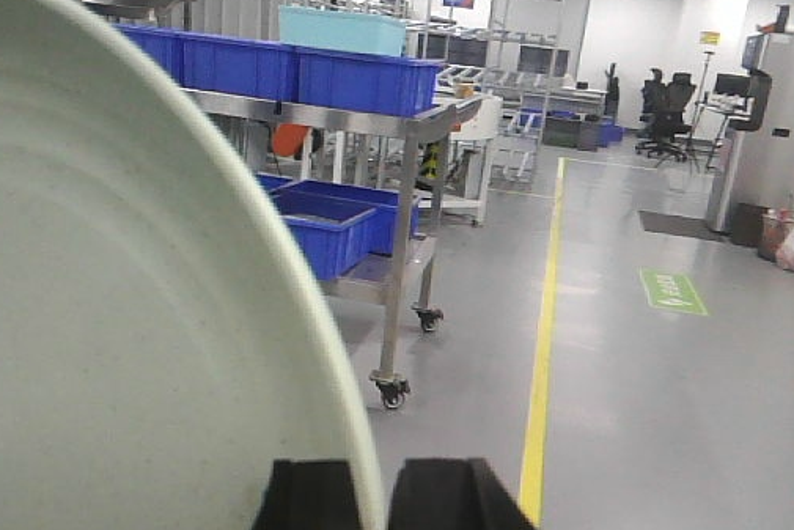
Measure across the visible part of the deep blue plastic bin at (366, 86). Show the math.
Actual span ≈ 15.1 cm
Edges: (364, 110), (369, 55)
Span in pixels = √((369 − 364)² + (110 − 55)²) = 55 px
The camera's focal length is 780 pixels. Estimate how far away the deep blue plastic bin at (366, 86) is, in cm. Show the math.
Depth = focal length × actual span ÷ span in pixels = 780 × 15.1 ÷ 55 = 214.1 cm
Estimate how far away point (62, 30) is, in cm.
13.3
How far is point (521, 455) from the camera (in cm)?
223.5
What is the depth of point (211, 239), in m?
0.13
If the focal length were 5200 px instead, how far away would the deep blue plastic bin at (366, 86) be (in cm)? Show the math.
Depth = focal length × actual span ÷ span in pixels = 5200 × 15.1 ÷ 55 = 1427.6 cm
